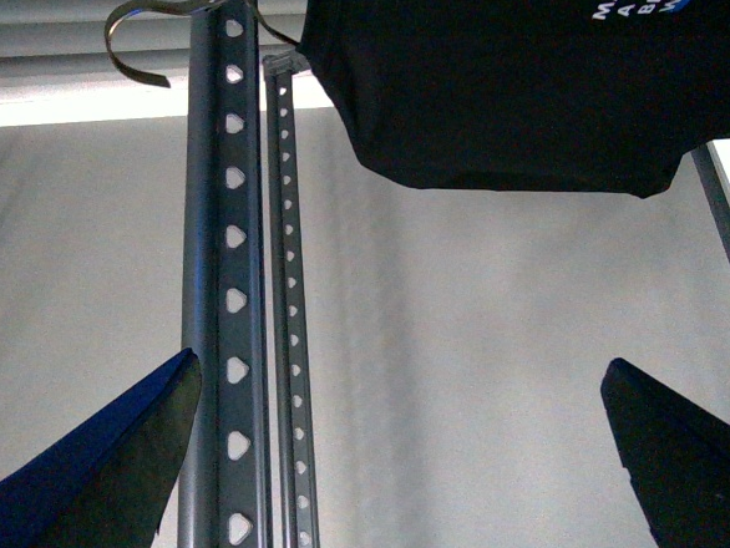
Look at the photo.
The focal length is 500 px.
pixel x=203, y=37 distance from viewpoint = 42.6 centimeters
pixel x=711, y=531 / the bar near x=233, y=294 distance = 34.6 centimeters
the bar near x=233, y=294 camera depth = 38.5 centimeters
farther item, pixel x=265, y=539 vs pixel x=711, y=531 = Pixel x=265, y=539
sensor-to-pixel x=218, y=36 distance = 43.2 centimeters
pixel x=253, y=541 distance from viewpoint = 32.6 centimeters
depth to pixel x=147, y=481 = 7.9 centimeters
